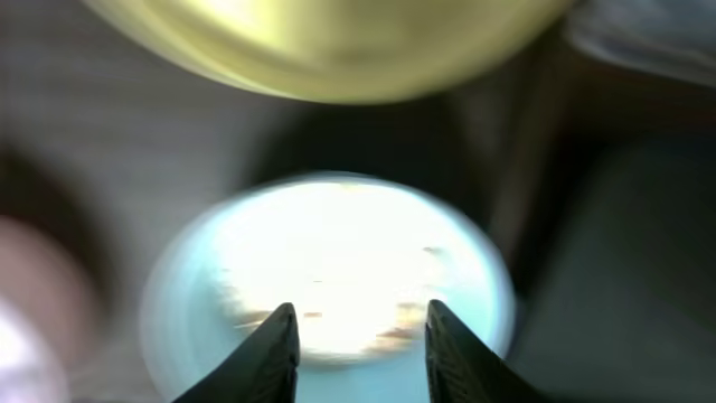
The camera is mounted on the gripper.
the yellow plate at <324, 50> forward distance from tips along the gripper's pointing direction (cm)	7
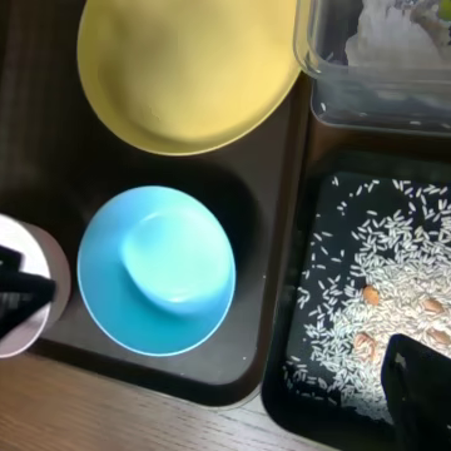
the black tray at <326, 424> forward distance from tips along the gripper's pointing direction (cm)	13
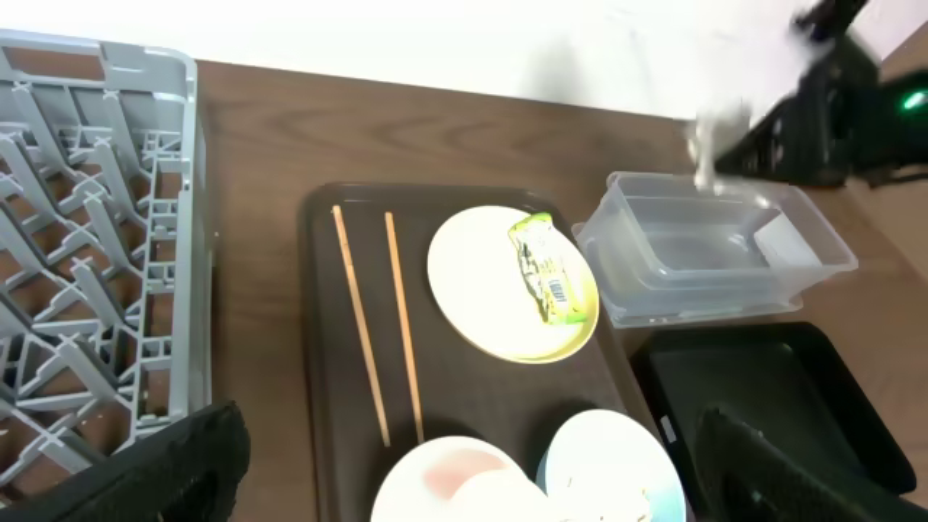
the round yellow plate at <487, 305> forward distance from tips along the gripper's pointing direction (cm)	33
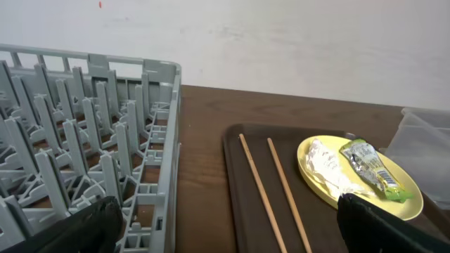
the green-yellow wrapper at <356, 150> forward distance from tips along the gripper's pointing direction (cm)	27
